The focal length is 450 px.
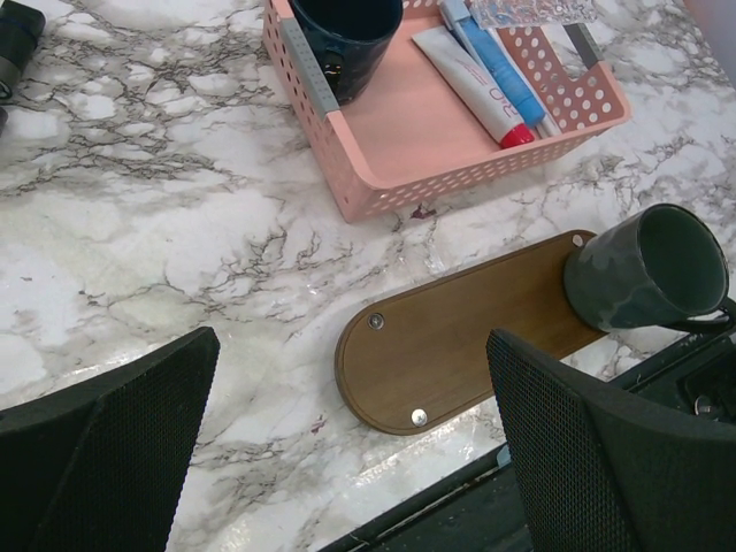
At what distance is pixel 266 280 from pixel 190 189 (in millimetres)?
91

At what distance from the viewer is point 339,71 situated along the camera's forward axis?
35.2cm

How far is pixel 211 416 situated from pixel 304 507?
0.090 metres

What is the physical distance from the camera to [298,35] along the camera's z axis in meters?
0.316

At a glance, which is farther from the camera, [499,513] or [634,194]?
[634,194]

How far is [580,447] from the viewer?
86mm

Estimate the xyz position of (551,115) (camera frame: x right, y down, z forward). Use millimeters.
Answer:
(192, -178, 479)

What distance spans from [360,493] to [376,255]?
0.185 meters

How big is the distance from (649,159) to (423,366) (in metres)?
0.418

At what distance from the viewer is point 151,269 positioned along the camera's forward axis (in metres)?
0.319

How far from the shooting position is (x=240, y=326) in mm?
329

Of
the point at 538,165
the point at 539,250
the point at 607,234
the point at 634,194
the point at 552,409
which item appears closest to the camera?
the point at 552,409

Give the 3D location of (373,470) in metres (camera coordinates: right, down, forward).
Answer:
(0.001, 0.140, 0.331)

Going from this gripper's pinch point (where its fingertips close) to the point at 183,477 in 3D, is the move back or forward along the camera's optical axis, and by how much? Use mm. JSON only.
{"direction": "back", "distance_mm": 24}

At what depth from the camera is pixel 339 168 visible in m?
0.347

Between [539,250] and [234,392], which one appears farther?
[539,250]

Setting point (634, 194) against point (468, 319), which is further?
point (634, 194)

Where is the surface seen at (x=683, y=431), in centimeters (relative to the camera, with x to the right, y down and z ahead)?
(4.6, 2.2, 6.6)

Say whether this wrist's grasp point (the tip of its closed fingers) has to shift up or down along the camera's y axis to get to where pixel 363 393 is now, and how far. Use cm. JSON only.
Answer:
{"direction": "down", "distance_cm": 6.0}

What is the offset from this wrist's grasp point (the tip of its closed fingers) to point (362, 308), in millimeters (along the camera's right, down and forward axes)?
(0, 1, 189)

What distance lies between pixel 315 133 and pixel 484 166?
13.9 cm

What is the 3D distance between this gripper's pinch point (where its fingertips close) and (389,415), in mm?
187

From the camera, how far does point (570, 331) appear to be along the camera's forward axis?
0.394 m

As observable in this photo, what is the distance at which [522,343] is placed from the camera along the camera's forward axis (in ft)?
0.418

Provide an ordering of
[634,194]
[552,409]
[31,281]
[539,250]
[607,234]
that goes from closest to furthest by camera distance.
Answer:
[552,409] < [31,281] < [607,234] < [539,250] < [634,194]

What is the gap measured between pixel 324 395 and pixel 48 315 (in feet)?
0.629

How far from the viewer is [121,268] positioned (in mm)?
313
